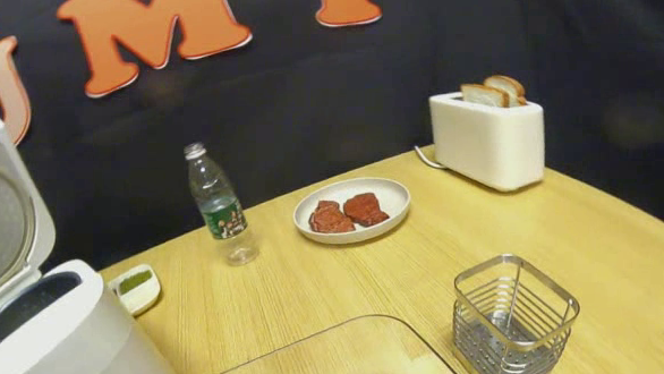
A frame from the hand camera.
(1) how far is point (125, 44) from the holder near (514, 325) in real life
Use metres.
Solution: Approx. 0.837 metres.
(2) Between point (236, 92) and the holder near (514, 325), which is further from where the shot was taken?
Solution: Point (236, 92).
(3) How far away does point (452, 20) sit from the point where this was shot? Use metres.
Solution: Approx. 0.781 metres.
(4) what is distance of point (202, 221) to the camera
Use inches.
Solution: Approx. 31.4 inches.
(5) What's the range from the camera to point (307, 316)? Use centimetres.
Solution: Approx. 40.3 centimetres.
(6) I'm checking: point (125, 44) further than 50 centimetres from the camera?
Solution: Yes.
